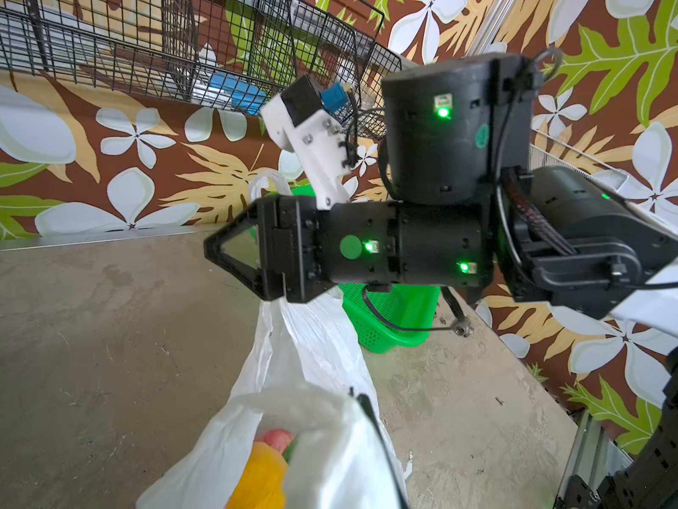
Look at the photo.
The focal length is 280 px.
measured depth of pixel x=623, y=127	20.8 in
pixel x=238, y=67 depth (from camera)	18.3 in
depth at pixel x=162, y=152	19.4 in
pixel x=602, y=118 vs pixel x=662, y=422 farther	Pixel x=602, y=118
estimated depth of pixel x=482, y=370	24.2 in
